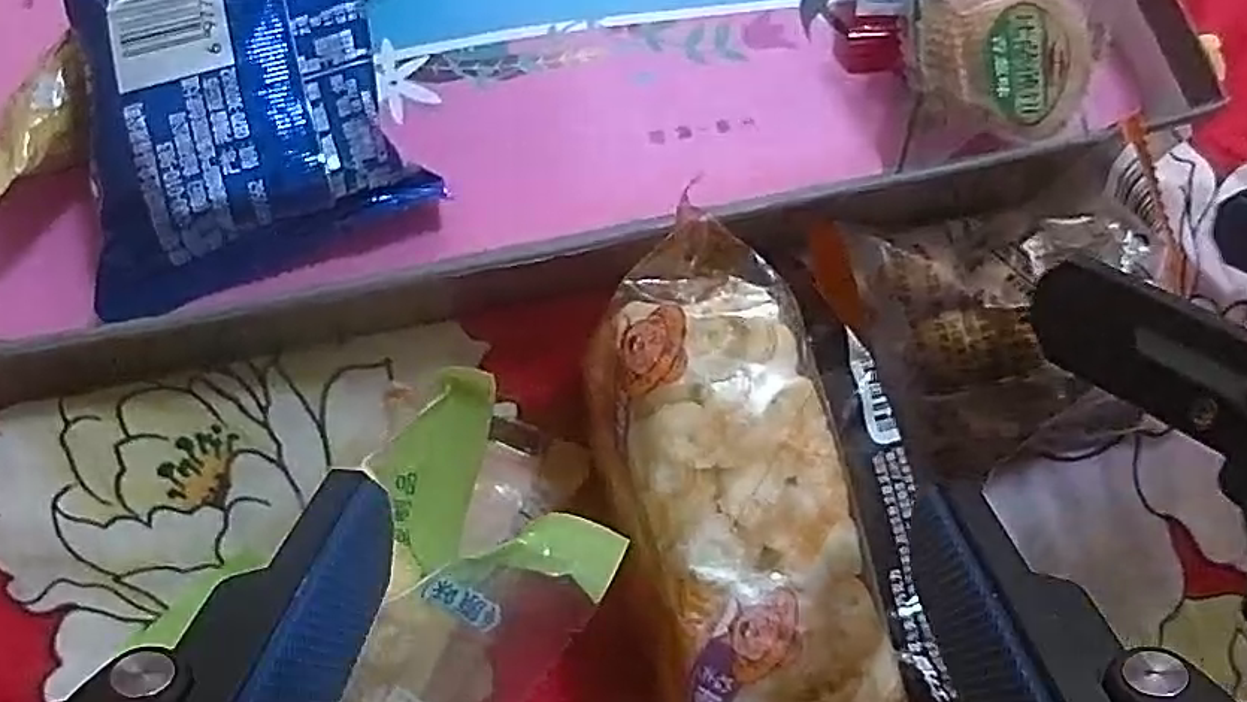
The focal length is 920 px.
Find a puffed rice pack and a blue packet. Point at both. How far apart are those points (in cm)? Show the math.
Puffed rice pack: at (754, 539), depth ~ 12.9 cm
Blue packet: at (229, 90), depth ~ 14.5 cm
Difference in the image plane ~ 11.2 cm
Depth difference = 14.5 - 12.9 = 1.6 cm
Distance = sqrt(difference in the image plane**2 + depth difference**2) = sqrt(11.2**2 + 1.6**2) = 11.3 cm
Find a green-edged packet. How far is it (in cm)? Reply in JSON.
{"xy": [439, 596], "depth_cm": 11.9}
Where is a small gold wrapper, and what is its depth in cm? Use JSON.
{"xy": [30, 135], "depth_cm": 14.1}
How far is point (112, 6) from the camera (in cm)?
13.1
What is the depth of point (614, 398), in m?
0.137
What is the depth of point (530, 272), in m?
0.153
